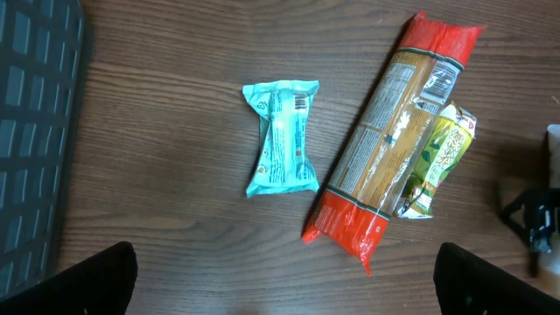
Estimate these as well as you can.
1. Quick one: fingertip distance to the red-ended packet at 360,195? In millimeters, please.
221 mm
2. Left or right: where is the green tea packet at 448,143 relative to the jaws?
Right
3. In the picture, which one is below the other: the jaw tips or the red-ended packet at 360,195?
The jaw tips
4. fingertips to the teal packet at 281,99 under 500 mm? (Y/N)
Y
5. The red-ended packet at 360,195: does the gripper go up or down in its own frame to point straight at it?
Down
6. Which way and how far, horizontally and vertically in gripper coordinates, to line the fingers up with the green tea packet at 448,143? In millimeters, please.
Right 185 mm, down 51 mm
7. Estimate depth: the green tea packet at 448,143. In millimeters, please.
311 mm
